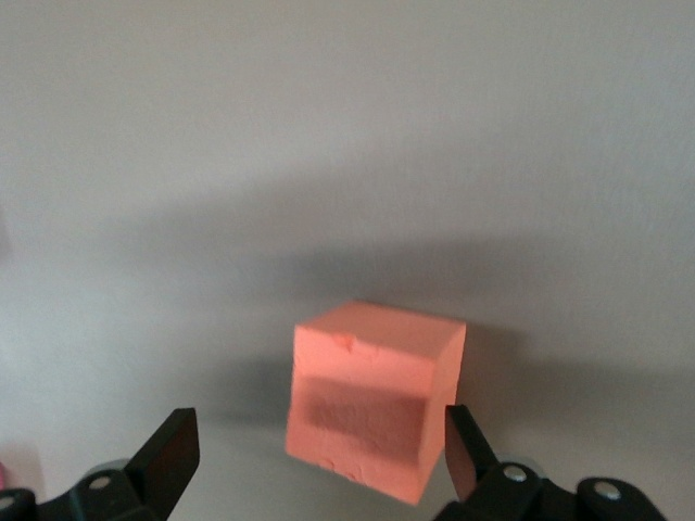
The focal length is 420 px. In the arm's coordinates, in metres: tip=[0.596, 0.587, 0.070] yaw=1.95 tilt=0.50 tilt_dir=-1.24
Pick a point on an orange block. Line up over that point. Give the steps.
Orange block: pixel (375, 375)
Where the gripper would land: (328, 410)
Offset right in the picture: about 0.020 m
Offset up in the picture: about 0.019 m
Picture right, in the arm's axes = (cos(yaw), sin(yaw)) = (cos(1.95), sin(1.95)) = (-0.370, 0.929)
Picture up, in the arm's axes = (-sin(yaw), cos(yaw)) = (-0.929, -0.370)
Move = offset right * picture right + offset up * picture up = 0.020 * (-0.370, 0.929) + 0.019 * (-0.929, -0.370) = (-0.025, 0.012) m
Target = tip + move = (0.596, 0.587) + (-0.025, 0.012) = (0.571, 0.599) m
Length of the move = sqrt((-0.025)^2 + 0.012^2) = 0.028 m
Lined up already (within 0.02 m)? 0.028 >= 0.02, so no
